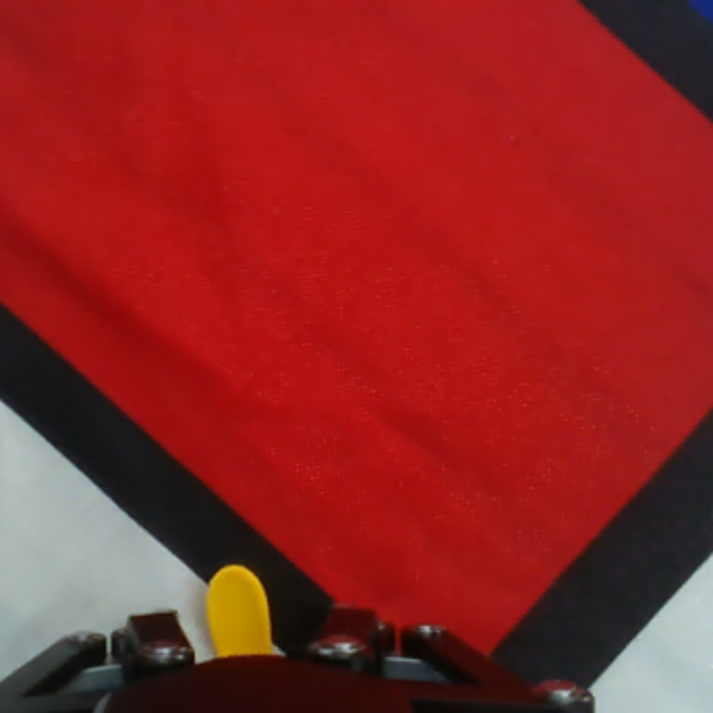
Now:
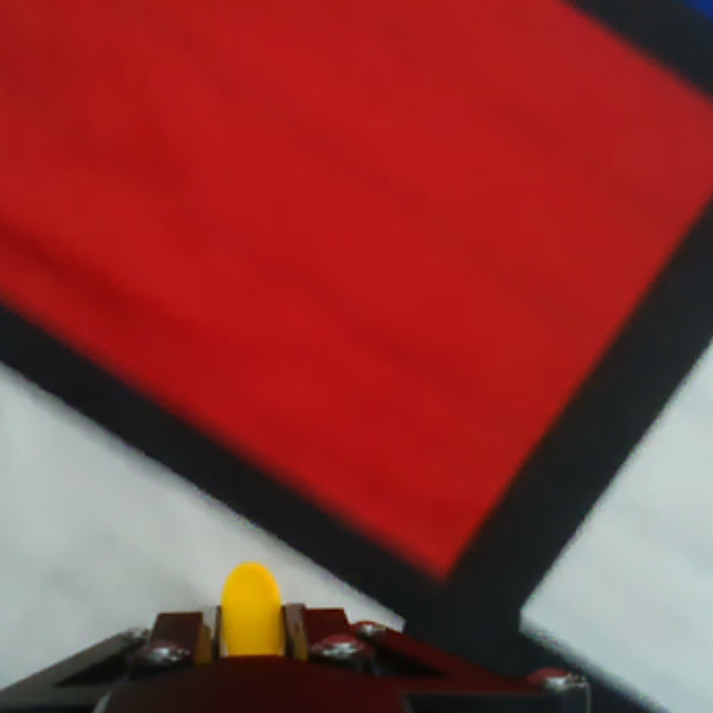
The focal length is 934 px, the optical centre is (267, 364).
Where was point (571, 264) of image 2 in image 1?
[629, 368]
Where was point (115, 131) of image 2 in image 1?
[157, 158]
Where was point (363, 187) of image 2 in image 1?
[413, 253]
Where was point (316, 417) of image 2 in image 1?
[327, 493]
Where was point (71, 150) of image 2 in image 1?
[108, 171]
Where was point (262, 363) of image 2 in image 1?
[277, 426]
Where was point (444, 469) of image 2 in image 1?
[459, 571]
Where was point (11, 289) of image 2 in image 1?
[23, 308]
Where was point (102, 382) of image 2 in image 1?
[104, 421]
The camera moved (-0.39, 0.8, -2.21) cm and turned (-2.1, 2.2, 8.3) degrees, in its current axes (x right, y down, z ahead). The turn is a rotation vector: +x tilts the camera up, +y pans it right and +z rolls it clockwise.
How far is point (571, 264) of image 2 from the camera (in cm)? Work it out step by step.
Same point in image 1: (629, 368)
Lens distortion: small
With the camera's turn undone = (629, 368) rotated by (2.1, -2.2, -8.3) degrees = (583, 285)
Shift in y = 285 - 264 = 21 px
Pixels from centre = 285 - 364 = -79 px
Depth = (focal length · move down - pixels from centre · move ahead) / shift = (934 · 0.8 - (-79) · (-2.21)) / 21 = (747.2 - 174.59) / 21 = 572.61 / 21 = 27.3 cm
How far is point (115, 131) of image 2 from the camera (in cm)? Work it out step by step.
Same point in image 1: (157, 158)
Lens distortion: small
With the camera's turn undone = (157, 158) rotated by (2.1, -2.2, -8.3) degrees = (88, 142)
Shift in x = 88 - 115 = -27 px
Pixels from centre = 88 - 267 = -179 px
Depth = (focal length · move right - pixels from centre · move ahead) / shift = (934 · (-0.39) - (-179) · (-2.21)) / (-27) = (-364.26 - 395.59) / (-27) = -759.85 / (-27) = 28.1 cm
